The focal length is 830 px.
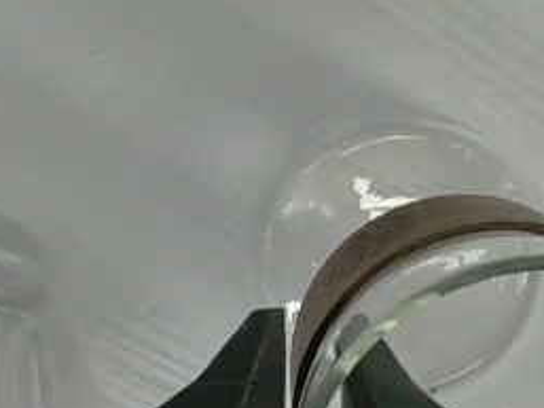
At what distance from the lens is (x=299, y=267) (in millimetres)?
247

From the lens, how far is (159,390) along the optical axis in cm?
25.5

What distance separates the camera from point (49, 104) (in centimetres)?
24.0

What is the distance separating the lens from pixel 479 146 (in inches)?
9.48

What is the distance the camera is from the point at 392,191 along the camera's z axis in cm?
24.3

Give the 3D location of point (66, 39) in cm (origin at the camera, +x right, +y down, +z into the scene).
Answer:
(-5.8, -4.6, 23.7)

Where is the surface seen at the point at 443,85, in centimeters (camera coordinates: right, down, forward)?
(5.0, -3.4, 23.8)

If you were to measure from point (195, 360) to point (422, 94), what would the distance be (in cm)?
10.5

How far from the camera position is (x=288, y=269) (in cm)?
24.8

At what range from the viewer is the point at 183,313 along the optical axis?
25.1 centimetres

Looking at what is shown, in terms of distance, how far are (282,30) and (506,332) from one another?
113 mm

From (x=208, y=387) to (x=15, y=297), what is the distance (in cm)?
16.0

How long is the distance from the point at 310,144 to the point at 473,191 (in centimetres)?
5.0

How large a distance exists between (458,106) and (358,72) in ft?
0.10

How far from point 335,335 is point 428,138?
4.78 inches

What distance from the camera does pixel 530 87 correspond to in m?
0.24

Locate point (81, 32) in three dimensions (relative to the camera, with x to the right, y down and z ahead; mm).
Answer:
(-53, -48, 236)

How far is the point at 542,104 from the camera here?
23.9 centimetres
